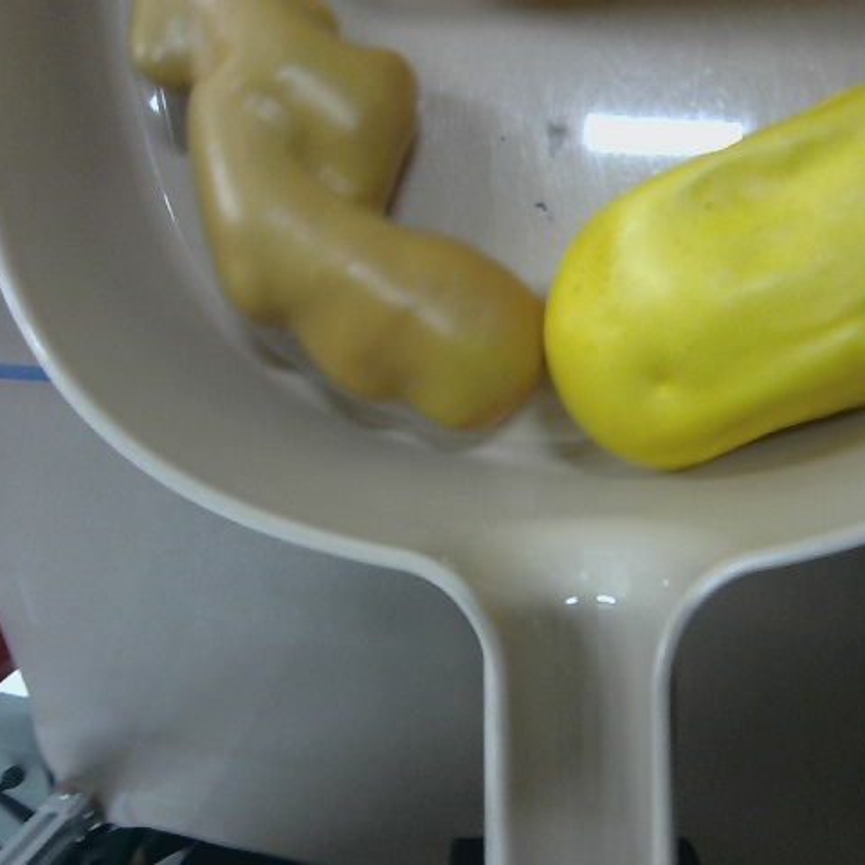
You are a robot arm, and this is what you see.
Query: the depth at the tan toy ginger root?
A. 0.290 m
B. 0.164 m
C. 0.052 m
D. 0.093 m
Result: B. 0.164 m
